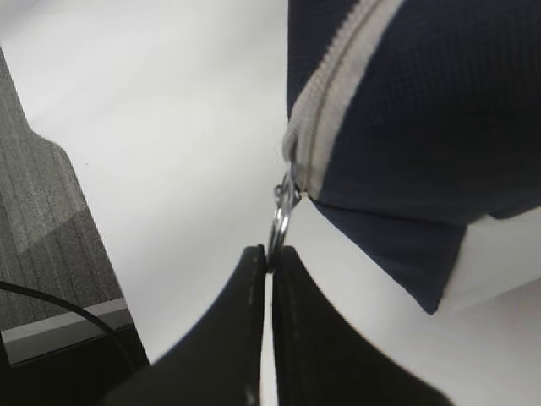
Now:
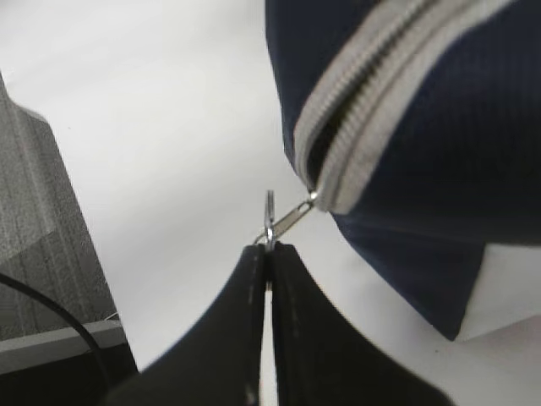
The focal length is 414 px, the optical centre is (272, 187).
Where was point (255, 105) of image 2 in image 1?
[249, 134]
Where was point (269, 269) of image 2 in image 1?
on the gripper
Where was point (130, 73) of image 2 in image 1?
[135, 101]
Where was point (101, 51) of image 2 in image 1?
[108, 78]
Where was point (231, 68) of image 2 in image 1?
[226, 96]
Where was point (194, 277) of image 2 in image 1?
[199, 299]
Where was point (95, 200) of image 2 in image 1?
[111, 227]
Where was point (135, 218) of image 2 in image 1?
[146, 244]
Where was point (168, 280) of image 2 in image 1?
[177, 301]
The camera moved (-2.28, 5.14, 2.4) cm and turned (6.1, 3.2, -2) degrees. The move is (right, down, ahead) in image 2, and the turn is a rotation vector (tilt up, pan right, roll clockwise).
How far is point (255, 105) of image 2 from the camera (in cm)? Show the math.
Match in image 1: (249, 134)
Lens distortion: small
Without the rotation = (249, 134) rotated by (-6.1, -3.2, 2) degrees = (227, 177)
Parallax in y = 177 - 105 = 72 px
Pixels from centre = 177 - 187 = -10 px
Depth = (focal length * move down - pixels from centre * move ahead) / parallax = (414 * 5.14 - (-10) * 2.4) / 72 = (2127.96 - (-24)) / 72 = 2151.96 / 72 = 29.9 cm
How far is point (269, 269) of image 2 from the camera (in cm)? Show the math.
Match in image 1: it moves with the camera, so can't triangulate
Depth ~ 10.3 cm
